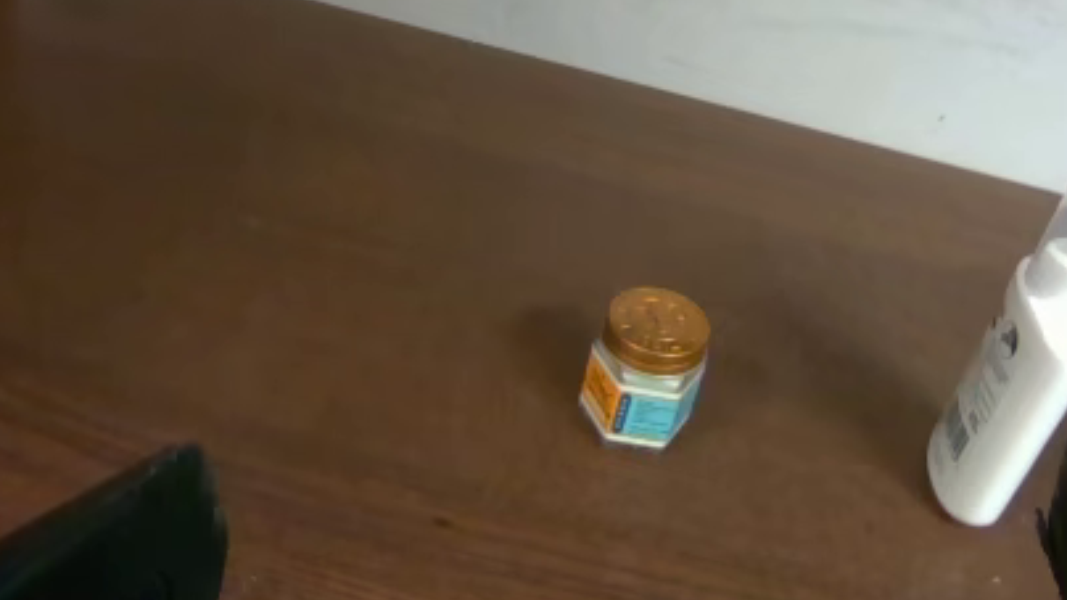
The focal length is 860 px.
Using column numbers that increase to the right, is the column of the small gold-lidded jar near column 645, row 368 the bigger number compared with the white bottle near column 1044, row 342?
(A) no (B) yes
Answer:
A
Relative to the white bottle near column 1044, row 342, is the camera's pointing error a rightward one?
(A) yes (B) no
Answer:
B
